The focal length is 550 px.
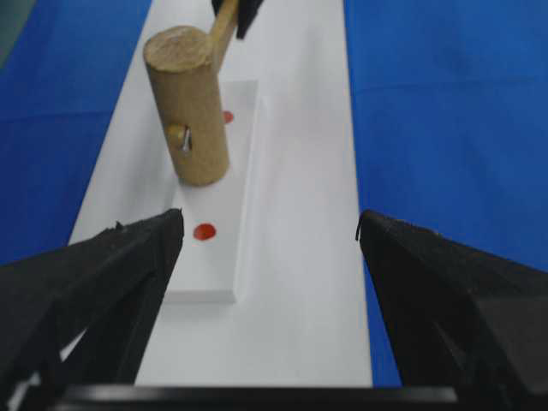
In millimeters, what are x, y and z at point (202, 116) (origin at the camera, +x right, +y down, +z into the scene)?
(-42, -59, 371)

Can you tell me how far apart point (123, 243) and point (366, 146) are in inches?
14.53

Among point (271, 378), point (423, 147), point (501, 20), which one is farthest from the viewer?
point (501, 20)

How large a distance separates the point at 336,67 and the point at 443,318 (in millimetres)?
473

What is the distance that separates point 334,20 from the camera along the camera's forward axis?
0.60 metres

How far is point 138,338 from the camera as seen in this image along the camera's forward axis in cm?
13.4

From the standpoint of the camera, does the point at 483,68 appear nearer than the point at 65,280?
No

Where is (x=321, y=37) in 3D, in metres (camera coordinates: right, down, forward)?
(0.061, -0.177, 0.582)

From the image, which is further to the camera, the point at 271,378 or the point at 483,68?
the point at 483,68

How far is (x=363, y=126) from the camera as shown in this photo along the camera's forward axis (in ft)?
1.60

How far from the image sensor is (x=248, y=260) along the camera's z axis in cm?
40.4

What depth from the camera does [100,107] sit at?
1.794 feet

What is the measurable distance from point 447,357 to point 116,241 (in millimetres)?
81

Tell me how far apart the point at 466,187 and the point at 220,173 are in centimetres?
19.4

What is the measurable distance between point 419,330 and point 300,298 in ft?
0.82

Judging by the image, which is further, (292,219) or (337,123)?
(337,123)

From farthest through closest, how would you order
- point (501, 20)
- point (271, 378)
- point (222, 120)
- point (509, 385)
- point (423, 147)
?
1. point (501, 20)
2. point (423, 147)
3. point (222, 120)
4. point (271, 378)
5. point (509, 385)

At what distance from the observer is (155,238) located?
141 millimetres

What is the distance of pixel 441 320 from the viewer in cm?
10.4

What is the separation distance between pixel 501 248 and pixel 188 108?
0.789 ft

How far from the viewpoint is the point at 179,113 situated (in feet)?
1.20

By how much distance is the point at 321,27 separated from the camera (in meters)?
0.59

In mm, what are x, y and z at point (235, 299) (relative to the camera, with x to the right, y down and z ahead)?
(-21, 67, 375)
